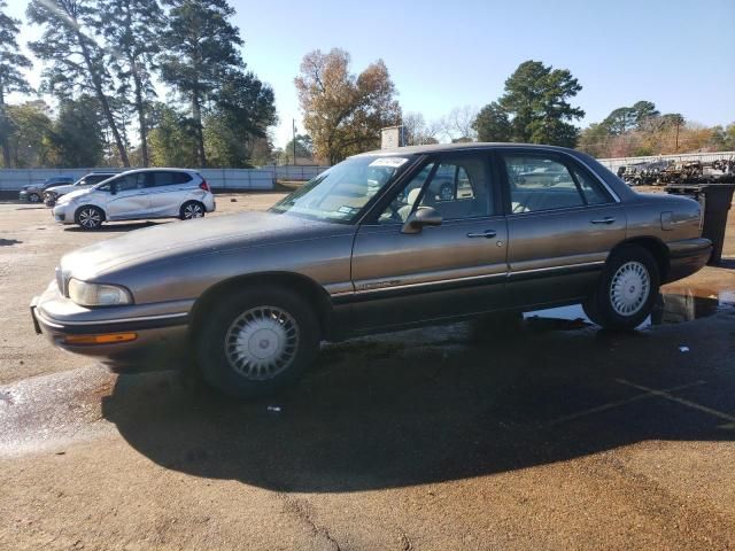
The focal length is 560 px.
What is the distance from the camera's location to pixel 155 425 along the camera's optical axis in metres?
3.50

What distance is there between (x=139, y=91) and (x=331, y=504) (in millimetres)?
52015

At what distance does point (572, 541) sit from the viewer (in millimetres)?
2375

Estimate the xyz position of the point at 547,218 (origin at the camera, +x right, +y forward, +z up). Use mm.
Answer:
(1493, 4625, 472)

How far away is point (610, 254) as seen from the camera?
4.98m

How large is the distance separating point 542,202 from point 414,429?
2342 millimetres

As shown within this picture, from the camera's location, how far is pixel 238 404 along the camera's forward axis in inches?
148

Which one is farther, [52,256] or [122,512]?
[52,256]

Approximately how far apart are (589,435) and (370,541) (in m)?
1.59

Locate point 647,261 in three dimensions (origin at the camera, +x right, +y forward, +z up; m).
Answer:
(2.60, 5.18, 0.13)

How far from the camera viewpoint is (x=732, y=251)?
975cm

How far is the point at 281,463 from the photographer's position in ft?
9.95

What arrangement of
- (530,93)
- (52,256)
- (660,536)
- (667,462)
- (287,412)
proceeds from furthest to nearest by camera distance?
1. (530,93)
2. (52,256)
3. (287,412)
4. (667,462)
5. (660,536)

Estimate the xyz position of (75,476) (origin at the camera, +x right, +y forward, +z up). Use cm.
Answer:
(-154, 293, -106)

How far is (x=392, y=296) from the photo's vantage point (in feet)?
13.3

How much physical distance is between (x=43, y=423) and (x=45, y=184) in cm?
3589

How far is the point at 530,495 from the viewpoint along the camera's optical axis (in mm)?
2715

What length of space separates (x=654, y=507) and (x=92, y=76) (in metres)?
52.0

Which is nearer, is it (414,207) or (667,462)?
(667,462)

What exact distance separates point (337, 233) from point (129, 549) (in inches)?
88.9

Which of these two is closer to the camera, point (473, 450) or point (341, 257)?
point (473, 450)

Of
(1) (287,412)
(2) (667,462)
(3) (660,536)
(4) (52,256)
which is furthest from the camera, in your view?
(4) (52,256)

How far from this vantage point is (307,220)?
4148 mm
